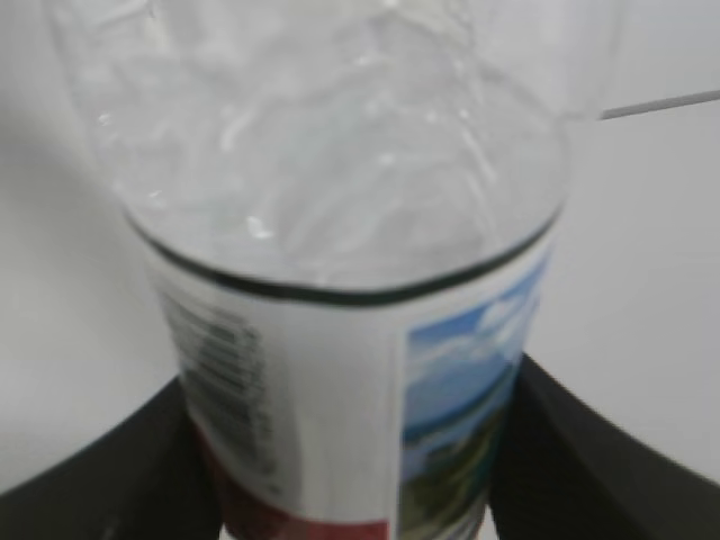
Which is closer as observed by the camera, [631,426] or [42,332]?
[42,332]

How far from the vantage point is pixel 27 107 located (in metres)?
0.199

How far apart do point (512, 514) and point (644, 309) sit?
233 mm

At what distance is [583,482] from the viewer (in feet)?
0.222

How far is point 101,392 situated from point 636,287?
260mm

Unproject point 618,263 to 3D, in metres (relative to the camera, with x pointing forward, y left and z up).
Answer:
(0.301, -0.138, -0.008)

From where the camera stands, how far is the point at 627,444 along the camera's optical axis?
7.7 centimetres

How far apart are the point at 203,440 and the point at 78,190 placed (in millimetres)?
160

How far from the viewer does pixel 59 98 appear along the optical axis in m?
0.211

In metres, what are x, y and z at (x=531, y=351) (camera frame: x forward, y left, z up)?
(0.293, -0.089, -0.054)

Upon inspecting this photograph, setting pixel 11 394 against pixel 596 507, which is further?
pixel 11 394

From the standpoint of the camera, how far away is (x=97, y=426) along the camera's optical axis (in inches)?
8.11

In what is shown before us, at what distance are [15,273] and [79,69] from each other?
3.52 inches

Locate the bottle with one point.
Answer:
(350,282)

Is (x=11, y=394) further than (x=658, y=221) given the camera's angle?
No

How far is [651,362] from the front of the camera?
280 millimetres

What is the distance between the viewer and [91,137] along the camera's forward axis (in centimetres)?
22.1

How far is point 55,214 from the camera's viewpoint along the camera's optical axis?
20.3 centimetres
